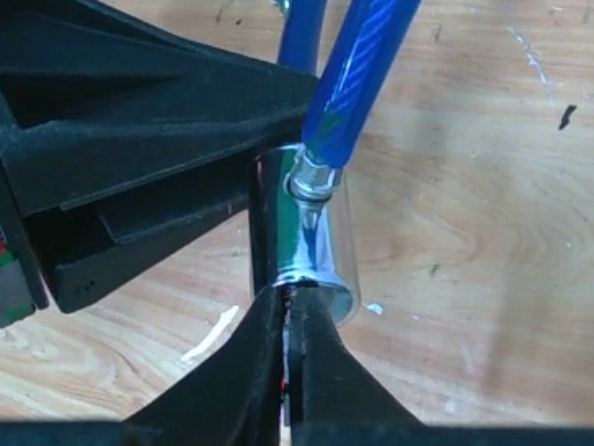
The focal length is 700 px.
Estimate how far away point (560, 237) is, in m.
0.228
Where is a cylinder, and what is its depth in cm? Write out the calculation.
Pixel: (302, 231)
Endpoints: (252, 237), (351, 233)
Span in pixels = √((351 - 252)² + (237 - 233)²) = 99 px
True span ≈ 2.3 cm
Depth = focal length · true span / span in pixels = 700 · 2.3 / 99 = 16.3 cm
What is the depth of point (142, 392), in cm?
29.2
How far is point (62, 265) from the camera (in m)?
0.170
